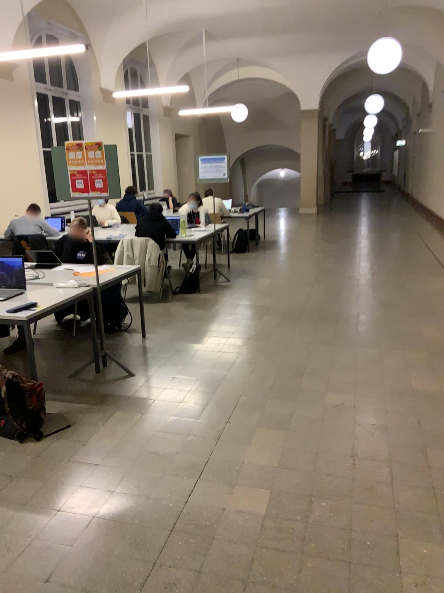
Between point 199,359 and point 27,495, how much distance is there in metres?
2.00

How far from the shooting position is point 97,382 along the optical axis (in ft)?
12.8

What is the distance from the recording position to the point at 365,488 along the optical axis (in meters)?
2.52

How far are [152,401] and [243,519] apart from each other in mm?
1407

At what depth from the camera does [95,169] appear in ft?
12.5

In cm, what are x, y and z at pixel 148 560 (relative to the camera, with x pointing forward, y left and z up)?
(210, 31, -116)

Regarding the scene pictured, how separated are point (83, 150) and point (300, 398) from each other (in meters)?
2.47

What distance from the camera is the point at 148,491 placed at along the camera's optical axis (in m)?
2.54

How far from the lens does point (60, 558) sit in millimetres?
2125

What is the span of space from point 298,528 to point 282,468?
0.47 m

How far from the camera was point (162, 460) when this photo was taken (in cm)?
281

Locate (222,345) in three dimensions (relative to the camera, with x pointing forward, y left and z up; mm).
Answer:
(4609, -9, -518)

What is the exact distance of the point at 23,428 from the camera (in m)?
3.10

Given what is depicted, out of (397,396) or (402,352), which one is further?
(402,352)

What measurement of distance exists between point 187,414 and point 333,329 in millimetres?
2123

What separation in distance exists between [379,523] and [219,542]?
0.75 metres

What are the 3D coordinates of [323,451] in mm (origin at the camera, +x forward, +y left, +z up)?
(2855, -599, -941)

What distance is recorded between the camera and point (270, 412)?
3.34 metres

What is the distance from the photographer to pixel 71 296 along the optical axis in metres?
3.70
